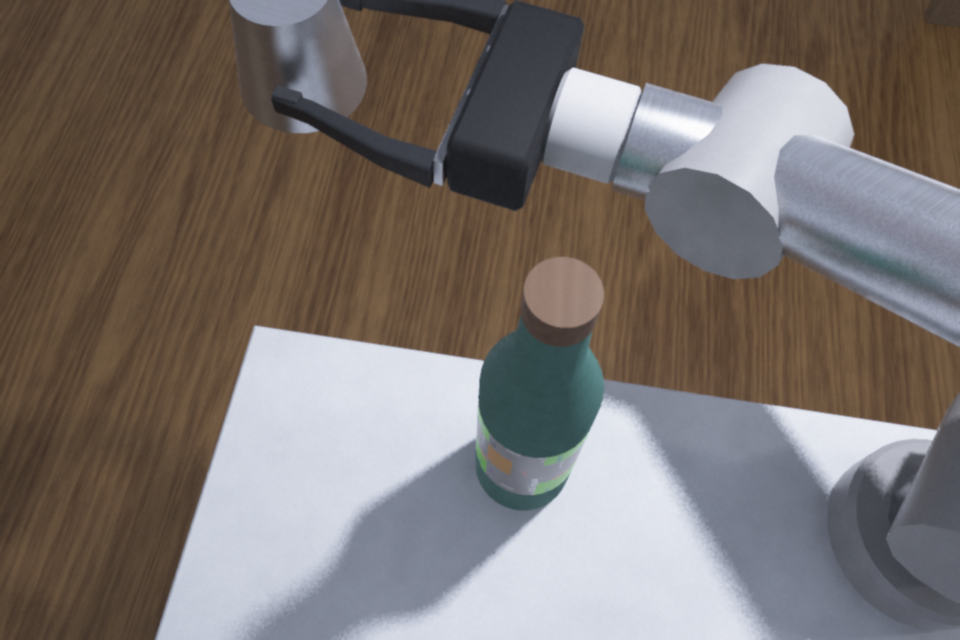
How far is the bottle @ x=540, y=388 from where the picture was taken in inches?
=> About 13.4 inches.
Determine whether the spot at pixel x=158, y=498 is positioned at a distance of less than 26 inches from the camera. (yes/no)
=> No.
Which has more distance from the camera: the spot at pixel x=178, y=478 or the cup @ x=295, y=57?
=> The spot at pixel x=178, y=478.
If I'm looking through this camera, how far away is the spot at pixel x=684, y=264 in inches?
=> About 62.9 inches.
